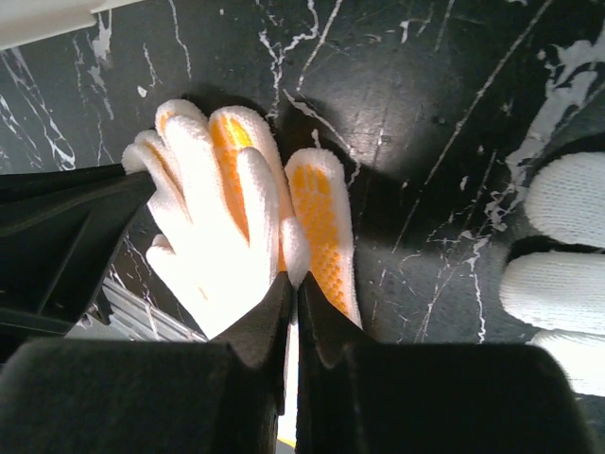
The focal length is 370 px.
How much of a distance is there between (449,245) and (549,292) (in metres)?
0.033

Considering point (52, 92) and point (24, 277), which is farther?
point (52, 92)

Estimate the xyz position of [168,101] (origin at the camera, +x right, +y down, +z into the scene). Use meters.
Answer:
(-0.056, -0.054, 0.155)

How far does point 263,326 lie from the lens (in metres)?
0.086

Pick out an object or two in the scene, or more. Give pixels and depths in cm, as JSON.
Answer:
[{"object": "storage basket", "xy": [38, 19], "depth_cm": 7.8}]

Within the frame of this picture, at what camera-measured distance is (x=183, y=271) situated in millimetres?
213

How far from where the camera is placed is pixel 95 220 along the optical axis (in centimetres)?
16.9

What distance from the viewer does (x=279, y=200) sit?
143mm

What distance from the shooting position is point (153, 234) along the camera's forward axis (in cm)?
24.1

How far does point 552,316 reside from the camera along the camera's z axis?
11.7cm

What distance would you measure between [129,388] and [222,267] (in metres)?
0.154

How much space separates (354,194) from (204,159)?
0.199 feet

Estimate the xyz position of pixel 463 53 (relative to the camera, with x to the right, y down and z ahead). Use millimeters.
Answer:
(42, -46, 96)

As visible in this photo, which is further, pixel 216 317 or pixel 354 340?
pixel 216 317

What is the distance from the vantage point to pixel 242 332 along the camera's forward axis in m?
0.083

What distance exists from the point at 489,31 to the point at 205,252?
14.6 cm

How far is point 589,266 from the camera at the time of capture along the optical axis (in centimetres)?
10.4

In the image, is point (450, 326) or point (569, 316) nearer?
point (569, 316)
